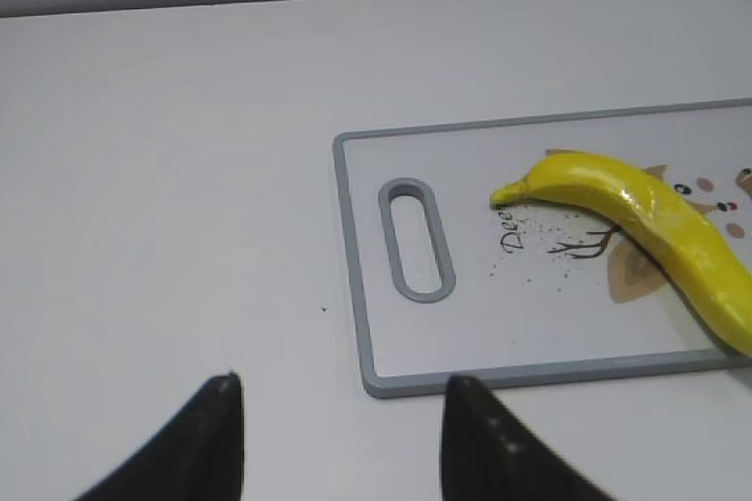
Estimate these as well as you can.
<question>How far ahead of the fingertips is the board at pixel (434, 382), measured along the gripper's pointing direction in cm? Answer in JSON.</question>
<answer>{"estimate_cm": 22.0}</answer>
<question>Should the hand be moved left or right to match up with the board at pixel (434, 382)? Answer in JSON.</question>
<answer>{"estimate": "right"}</answer>
